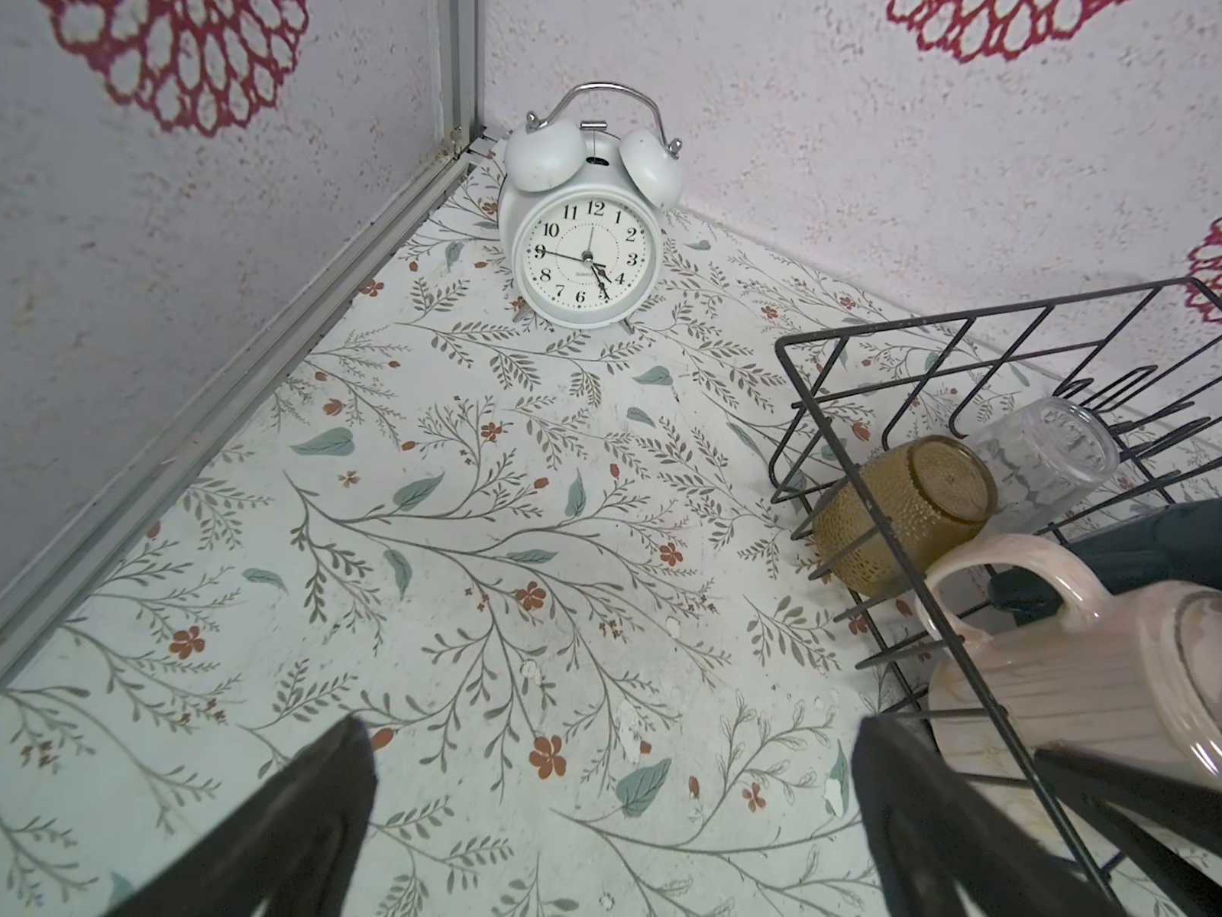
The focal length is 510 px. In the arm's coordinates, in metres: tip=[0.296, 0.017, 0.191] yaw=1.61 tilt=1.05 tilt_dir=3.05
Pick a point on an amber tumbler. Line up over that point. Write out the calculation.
Amber tumbler: at (932, 485)
Spot straight below the gripper: (544, 782)
Gap right in the picture ≈ 0.173 m
Gap up in the picture ≈ 0.114 m
Picture right, in the arm's axes = (cos(yaw), sin(yaw)) = (cos(1.61), sin(1.61)) = (-0.039, 0.999)
Picture up, in the arm's axes = (-sin(yaw), cos(yaw)) = (-0.999, -0.039)
Move = gap right * picture right + gap up * picture up = 0.173 * (-0.039, 0.999) + 0.114 * (-0.999, -0.039) = (-0.121, 0.168) m
Goal = tip + move = (0.296, 0.017) + (-0.121, 0.168) = (0.175, 0.185) m
Length of the move = sqrt((-0.121)^2 + 0.168^2) = 0.207 m
Lined up before moving (within 0.02 m)? 0.207 >= 0.02, so no
